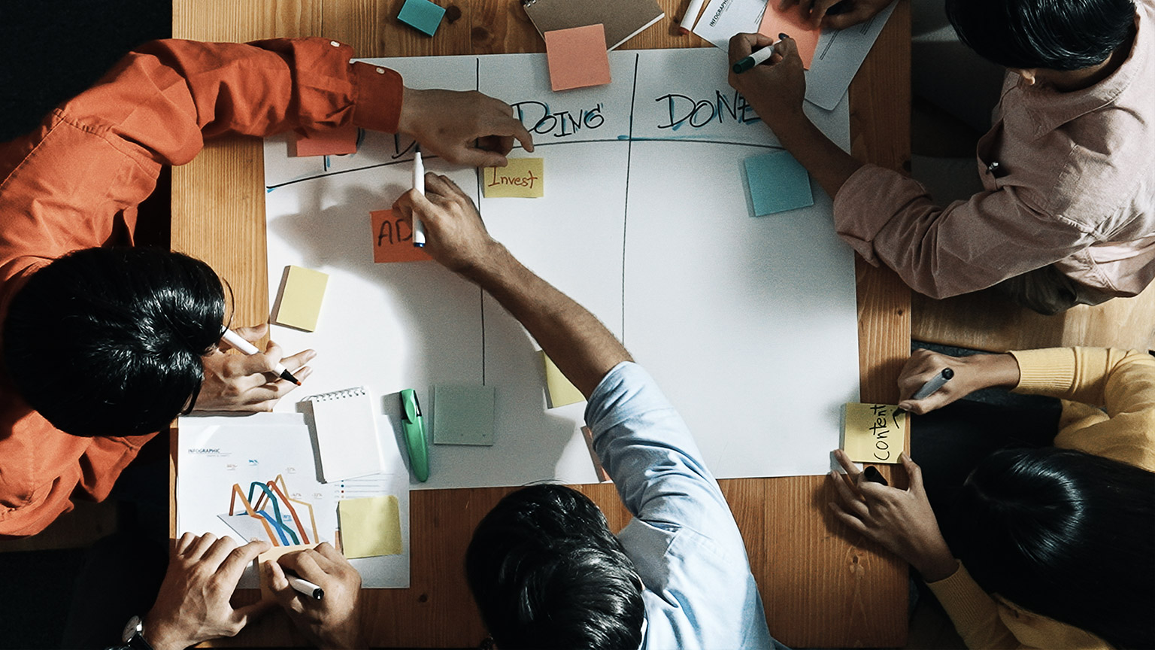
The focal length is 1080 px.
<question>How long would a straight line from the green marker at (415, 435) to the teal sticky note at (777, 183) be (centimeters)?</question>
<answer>56.3 cm.</answer>
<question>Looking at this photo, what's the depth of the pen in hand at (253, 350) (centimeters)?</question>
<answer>134.0 cm.</answer>
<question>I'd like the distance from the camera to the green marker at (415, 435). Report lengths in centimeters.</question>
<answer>135.8 cm.</answer>
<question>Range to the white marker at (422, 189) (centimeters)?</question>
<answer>135.1 cm.</answer>
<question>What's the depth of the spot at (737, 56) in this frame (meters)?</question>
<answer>1.381 m.</answer>
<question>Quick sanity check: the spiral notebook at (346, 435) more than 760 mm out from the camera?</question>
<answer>Yes.</answer>
